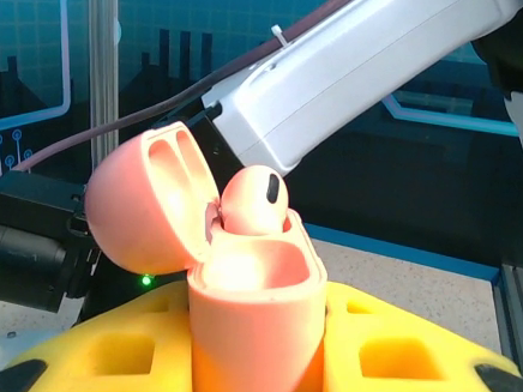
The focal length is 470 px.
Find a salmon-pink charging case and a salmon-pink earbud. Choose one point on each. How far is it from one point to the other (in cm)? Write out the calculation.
Salmon-pink charging case: at (151, 201), depth ≈ 6.9 cm
Salmon-pink earbud: at (256, 198), depth ≈ 8.4 cm
Offset across the image ≈ 1.6 cm
Depth offset = 8.4 - 6.9 = 1.5 cm
Distance = √(offset across the image² + depth offset²) = √(1.6² + 1.5²) = 2.2 cm
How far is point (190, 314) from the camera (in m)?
0.07
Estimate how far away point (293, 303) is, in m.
0.06
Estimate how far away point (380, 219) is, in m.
0.76
